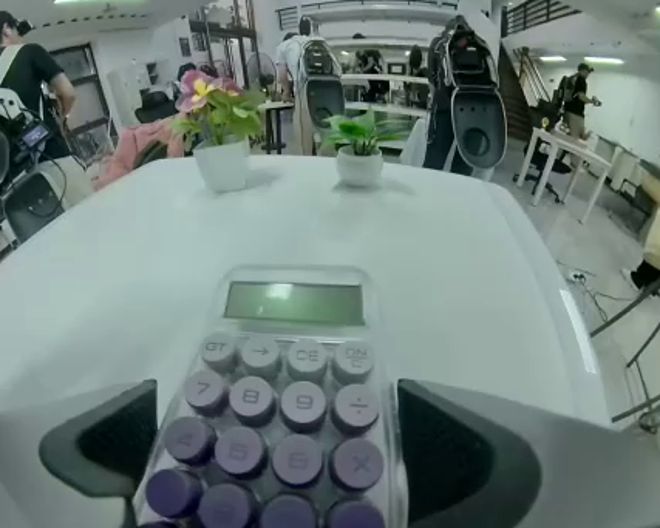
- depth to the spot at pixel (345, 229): 235 mm
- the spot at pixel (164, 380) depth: 107 mm
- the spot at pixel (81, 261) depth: 180 mm
